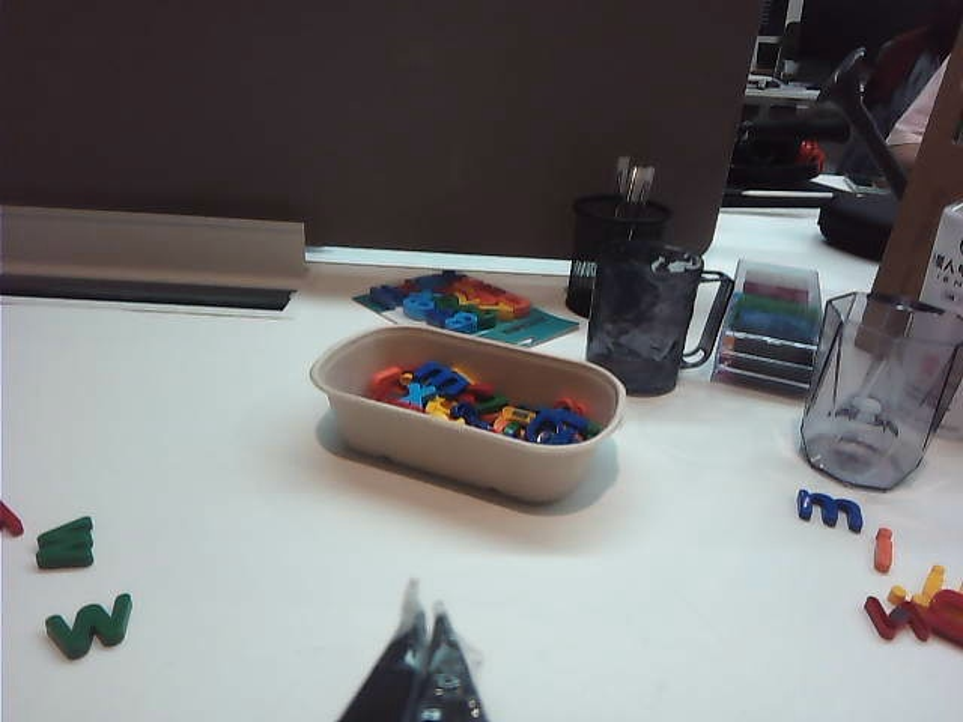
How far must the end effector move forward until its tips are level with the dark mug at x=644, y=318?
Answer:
37.0 cm
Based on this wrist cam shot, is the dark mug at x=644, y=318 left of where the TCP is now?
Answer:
no
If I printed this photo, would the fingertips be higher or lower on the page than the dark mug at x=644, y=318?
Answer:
lower
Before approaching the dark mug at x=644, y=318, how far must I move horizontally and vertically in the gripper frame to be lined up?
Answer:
11.1 cm right, 14.8 cm down
